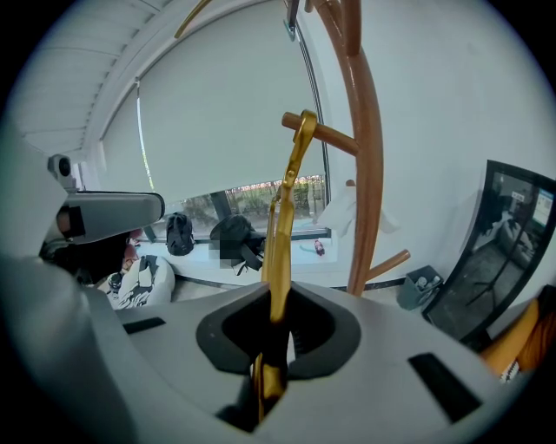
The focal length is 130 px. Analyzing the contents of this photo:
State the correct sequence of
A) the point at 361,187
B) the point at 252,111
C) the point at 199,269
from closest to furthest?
the point at 361,187 < the point at 252,111 < the point at 199,269

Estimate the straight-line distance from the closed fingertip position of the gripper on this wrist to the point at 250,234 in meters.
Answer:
0.91

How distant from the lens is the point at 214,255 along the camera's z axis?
111.0cm

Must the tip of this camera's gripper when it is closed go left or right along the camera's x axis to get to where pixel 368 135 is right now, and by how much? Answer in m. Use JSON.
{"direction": "right", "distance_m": 0.098}

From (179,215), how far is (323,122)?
158.0 centimetres

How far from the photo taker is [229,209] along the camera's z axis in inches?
47.18

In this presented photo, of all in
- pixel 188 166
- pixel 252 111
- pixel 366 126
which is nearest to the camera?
pixel 366 126

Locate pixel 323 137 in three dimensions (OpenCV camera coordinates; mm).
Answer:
(46, -88, 125)

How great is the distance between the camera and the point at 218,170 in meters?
0.91

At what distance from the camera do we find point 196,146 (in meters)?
0.85

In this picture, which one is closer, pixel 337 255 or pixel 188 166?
pixel 337 255

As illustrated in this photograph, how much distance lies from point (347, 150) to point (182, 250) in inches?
60.03

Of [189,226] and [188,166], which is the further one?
[189,226]

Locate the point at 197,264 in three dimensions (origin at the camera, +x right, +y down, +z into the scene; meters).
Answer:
(-0.787, 0.430, 1.090)

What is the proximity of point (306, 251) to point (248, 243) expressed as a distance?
0.44m

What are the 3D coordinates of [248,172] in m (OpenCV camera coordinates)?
(-0.231, -0.332, 0.887)

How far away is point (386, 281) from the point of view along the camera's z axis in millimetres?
868

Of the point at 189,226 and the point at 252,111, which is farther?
the point at 189,226

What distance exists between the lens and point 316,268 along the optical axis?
84.9cm

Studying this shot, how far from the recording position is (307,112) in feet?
0.40

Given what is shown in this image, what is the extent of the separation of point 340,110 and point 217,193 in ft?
3.46

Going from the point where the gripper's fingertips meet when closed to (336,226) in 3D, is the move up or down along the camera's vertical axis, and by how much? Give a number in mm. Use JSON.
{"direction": "up", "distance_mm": 39}

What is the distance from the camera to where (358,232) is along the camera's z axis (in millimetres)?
167

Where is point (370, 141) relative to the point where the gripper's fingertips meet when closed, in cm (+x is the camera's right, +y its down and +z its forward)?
(10.0, -13.3, 0.3)

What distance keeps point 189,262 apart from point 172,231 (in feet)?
1.36

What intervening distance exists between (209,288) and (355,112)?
64.00 inches

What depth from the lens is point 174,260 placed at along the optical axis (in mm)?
1188
